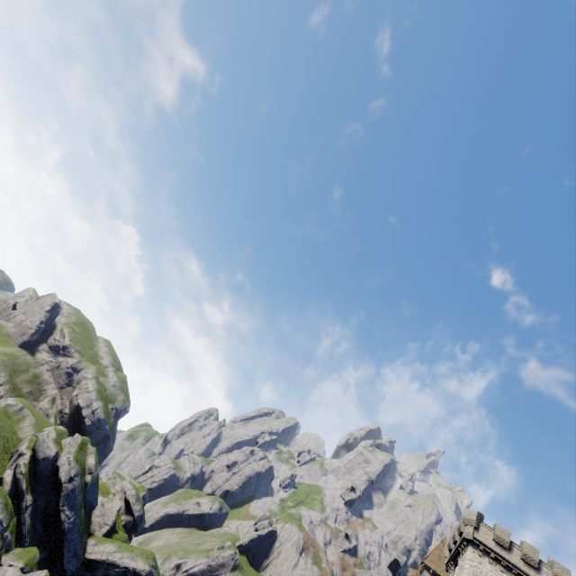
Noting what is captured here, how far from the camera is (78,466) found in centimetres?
4209

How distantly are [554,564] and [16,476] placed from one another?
6504cm

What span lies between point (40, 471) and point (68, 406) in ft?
87.2

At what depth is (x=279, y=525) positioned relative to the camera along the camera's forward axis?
7912cm

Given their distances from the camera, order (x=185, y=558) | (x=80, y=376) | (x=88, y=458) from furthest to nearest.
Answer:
1. (x=80, y=376)
2. (x=185, y=558)
3. (x=88, y=458)

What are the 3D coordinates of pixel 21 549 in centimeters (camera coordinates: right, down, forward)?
(-3399, 3331, 3669)

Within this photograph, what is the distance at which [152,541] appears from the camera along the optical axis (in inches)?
2667

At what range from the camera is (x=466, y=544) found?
1282 inches

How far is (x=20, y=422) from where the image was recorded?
49844 millimetres

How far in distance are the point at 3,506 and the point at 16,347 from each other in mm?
37661

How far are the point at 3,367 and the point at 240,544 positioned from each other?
65697 millimetres

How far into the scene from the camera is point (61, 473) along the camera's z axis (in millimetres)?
40406

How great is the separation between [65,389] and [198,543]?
151 feet

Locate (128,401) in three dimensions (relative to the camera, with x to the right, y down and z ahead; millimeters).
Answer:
(-42018, 29945, 75750)

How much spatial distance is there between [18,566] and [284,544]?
6126 cm

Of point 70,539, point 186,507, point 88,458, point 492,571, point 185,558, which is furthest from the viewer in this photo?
point 186,507

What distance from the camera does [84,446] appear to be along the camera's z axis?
45.3 m

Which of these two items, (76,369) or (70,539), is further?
(76,369)

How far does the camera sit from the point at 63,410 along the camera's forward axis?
205 feet

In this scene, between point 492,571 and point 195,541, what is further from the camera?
point 195,541

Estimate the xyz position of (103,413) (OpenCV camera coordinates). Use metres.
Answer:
(-41.06, 27.87, 63.94)

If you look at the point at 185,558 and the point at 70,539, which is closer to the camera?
the point at 70,539

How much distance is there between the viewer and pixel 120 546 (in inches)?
1697
